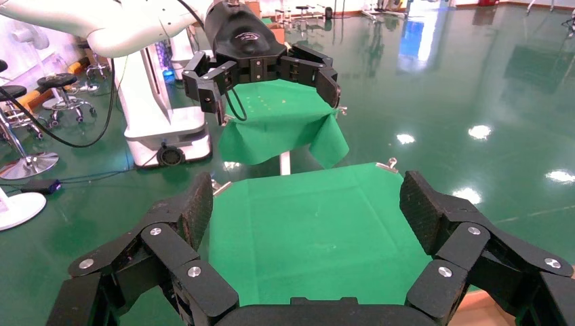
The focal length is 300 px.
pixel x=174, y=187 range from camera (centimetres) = 191
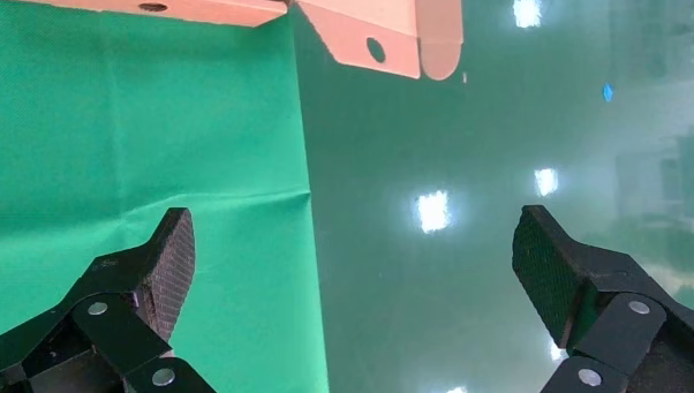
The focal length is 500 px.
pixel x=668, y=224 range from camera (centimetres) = 87
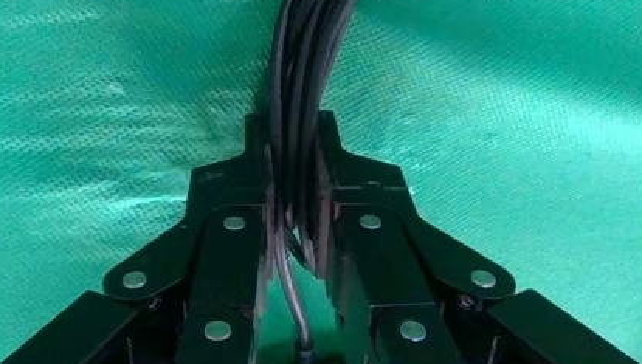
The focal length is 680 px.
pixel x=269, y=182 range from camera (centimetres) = 13
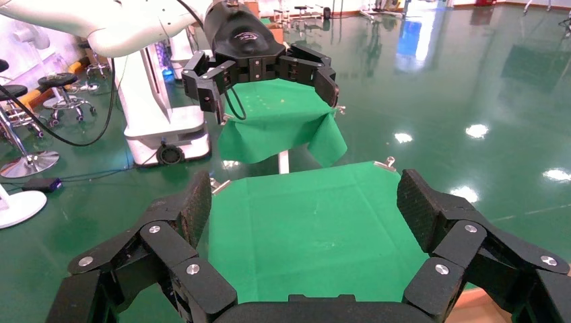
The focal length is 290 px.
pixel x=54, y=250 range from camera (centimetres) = 150
